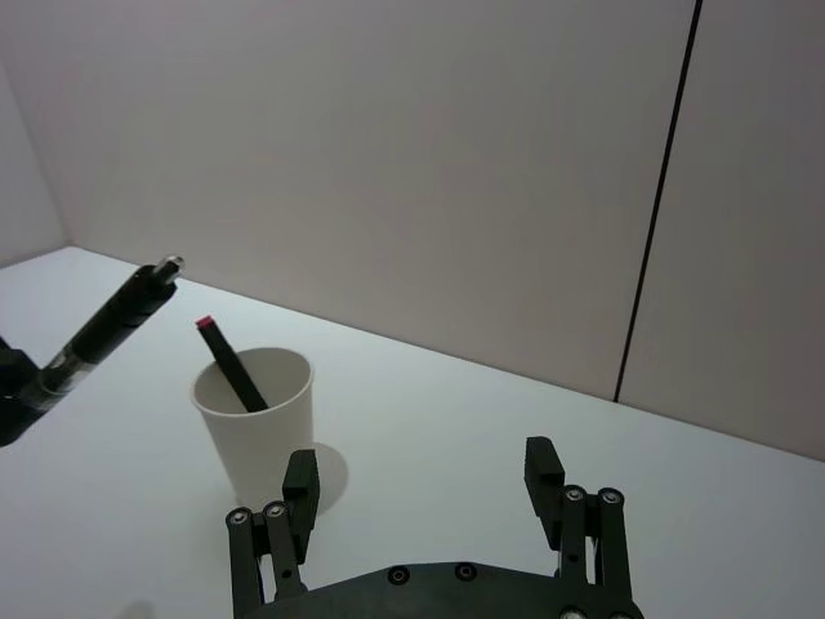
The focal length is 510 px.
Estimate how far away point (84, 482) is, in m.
0.453
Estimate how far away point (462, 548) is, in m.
0.387
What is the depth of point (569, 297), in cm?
49.6
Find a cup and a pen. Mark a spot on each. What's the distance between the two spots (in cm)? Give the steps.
Cup: pixel (255, 441), depth ≈ 35.8 cm
Pen: pixel (236, 374), depth ≈ 38.8 cm
Difference in the image plane ≈ 5.0 cm
Depth difference = 38.8 − 35.8 = 3.0 cm
Total distance = √(difference in the image plane² + depth difference²) = √(5.0² + 3.0²) = 5.8 cm
